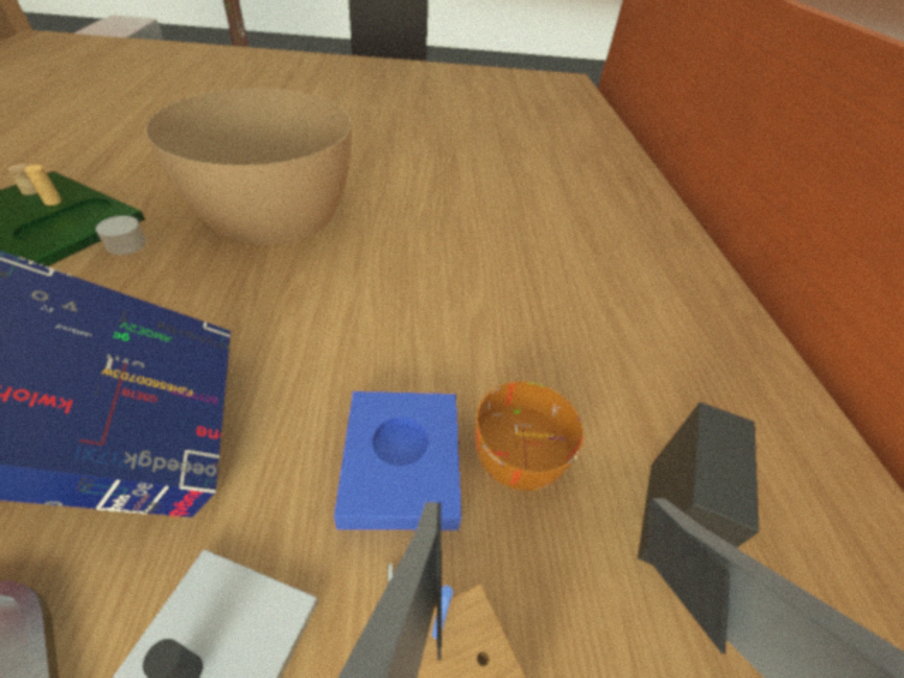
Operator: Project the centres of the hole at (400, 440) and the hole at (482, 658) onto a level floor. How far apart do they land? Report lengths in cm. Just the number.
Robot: 14
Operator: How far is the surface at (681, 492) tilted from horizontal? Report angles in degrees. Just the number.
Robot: 90
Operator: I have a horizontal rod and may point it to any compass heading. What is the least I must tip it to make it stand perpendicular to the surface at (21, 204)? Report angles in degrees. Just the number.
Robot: 90
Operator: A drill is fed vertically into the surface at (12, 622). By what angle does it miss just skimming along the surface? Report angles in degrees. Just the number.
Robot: 90
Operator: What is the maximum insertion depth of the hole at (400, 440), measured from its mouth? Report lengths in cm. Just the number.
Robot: 1
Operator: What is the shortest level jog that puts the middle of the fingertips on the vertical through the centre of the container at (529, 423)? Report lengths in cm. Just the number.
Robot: 13
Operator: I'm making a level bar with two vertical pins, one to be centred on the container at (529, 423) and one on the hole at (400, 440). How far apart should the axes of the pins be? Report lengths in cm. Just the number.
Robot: 9
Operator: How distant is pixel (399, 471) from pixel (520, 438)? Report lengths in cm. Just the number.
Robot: 10
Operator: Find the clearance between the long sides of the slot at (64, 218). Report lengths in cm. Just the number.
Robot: 4
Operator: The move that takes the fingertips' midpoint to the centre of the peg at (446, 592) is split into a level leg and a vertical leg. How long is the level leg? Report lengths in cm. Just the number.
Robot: 3
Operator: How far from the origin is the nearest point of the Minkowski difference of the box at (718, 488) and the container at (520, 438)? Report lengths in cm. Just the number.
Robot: 6
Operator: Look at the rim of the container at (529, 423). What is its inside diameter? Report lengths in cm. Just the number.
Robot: 7
